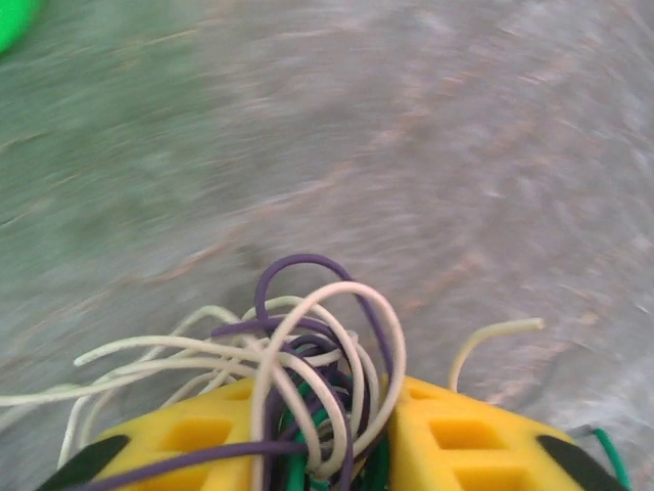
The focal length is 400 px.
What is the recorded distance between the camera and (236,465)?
2.27 inches

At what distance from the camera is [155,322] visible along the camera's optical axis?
0.11m

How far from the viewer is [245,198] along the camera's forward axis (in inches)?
4.75

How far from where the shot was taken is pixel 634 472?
123 mm

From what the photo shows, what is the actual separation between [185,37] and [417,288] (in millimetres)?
108

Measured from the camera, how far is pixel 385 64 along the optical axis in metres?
0.14

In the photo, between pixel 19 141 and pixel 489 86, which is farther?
pixel 489 86

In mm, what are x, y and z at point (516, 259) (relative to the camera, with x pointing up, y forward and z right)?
(-6, 130, 60)

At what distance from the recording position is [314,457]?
6.9cm

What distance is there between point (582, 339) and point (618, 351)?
0.01m

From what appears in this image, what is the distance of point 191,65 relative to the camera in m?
0.12

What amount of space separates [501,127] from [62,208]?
14.0 cm

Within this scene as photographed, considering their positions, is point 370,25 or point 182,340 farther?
point 370,25

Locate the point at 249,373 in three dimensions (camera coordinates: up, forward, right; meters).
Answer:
(-0.029, 0.089, -0.018)

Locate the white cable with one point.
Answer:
[353,287]

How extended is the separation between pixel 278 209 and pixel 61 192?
62mm

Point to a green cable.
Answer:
(613, 454)

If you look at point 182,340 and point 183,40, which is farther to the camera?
point 183,40

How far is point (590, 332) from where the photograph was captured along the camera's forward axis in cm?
12.9
